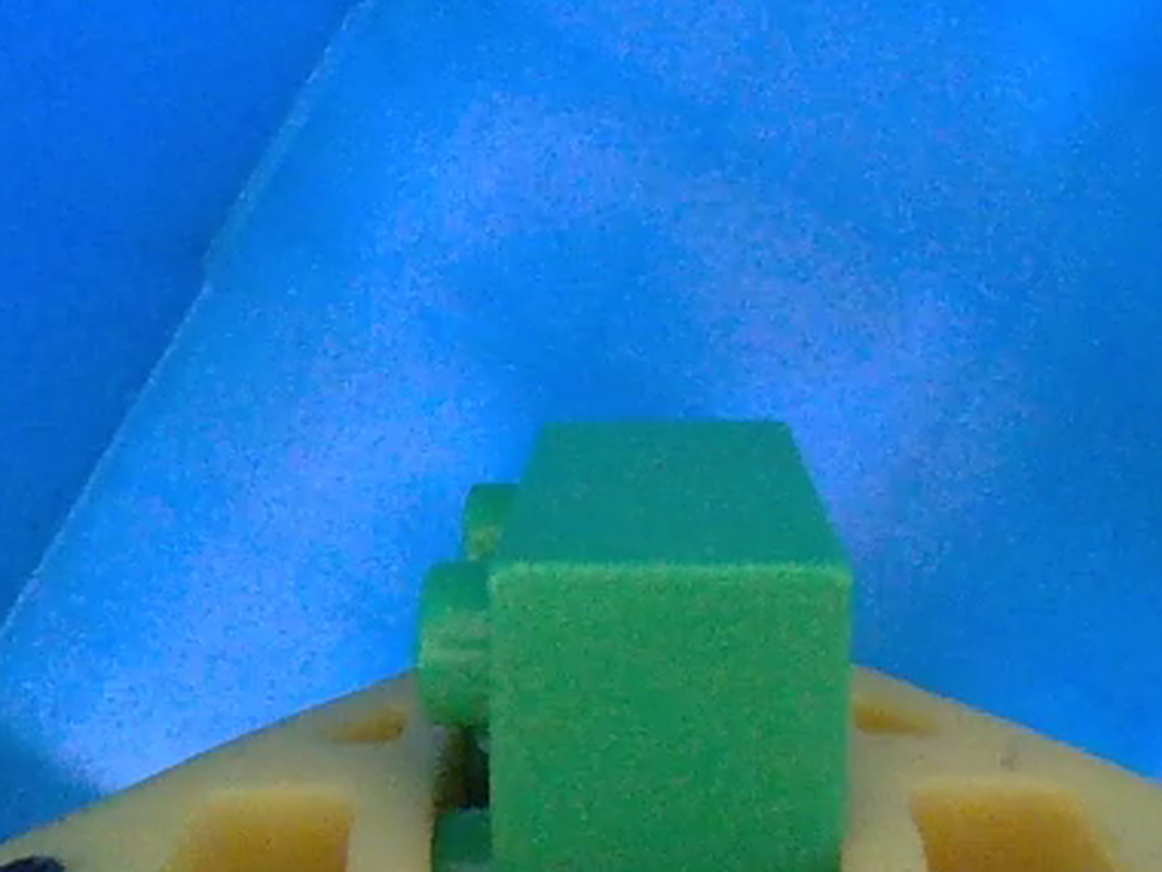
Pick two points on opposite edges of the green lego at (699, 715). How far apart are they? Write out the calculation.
True size ≈ 2.4 cm
Edges: (435, 715), (845, 715)
Size in pixels = 845 - 435 = 410 px
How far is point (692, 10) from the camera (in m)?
0.141
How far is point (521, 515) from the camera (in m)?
0.069
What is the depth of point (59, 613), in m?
0.136
